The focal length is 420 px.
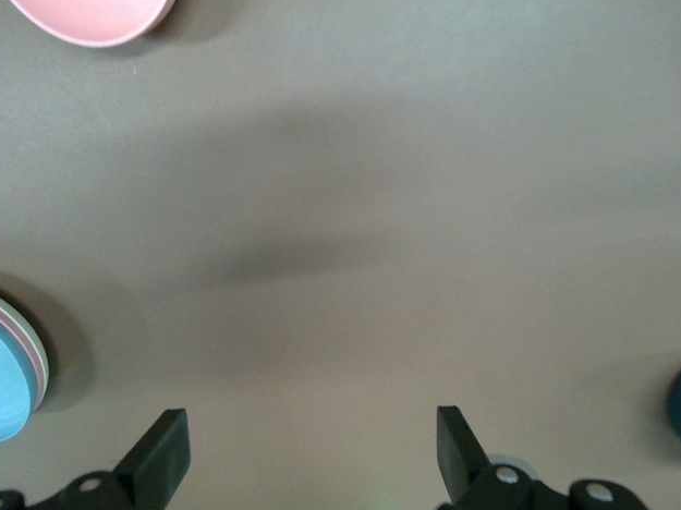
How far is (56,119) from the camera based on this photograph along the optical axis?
0.381 m

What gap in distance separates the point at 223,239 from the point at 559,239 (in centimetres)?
31.8

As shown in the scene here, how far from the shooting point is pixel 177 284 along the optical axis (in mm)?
441

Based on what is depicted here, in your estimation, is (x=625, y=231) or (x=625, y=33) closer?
(x=625, y=33)

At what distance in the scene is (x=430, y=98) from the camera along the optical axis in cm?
34.8

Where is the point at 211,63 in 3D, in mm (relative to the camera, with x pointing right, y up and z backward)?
(-107, 159, -351)

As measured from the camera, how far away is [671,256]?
1.263 feet

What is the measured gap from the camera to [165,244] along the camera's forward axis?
0.423 meters

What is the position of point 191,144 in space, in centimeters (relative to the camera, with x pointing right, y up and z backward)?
(-13.5, 10.0, -38.1)

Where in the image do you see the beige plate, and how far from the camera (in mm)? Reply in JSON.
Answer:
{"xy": [41, 372], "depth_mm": 455}

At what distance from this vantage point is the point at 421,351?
1.475 feet

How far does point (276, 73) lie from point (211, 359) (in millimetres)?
311

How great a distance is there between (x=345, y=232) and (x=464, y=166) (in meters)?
0.123

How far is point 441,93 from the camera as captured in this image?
346 millimetres

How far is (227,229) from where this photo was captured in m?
0.411

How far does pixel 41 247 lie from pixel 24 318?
0.085 meters

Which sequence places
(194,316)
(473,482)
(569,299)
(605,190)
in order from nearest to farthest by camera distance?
(473,482) → (605,190) → (569,299) → (194,316)

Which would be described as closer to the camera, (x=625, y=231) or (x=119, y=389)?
(x=625, y=231)
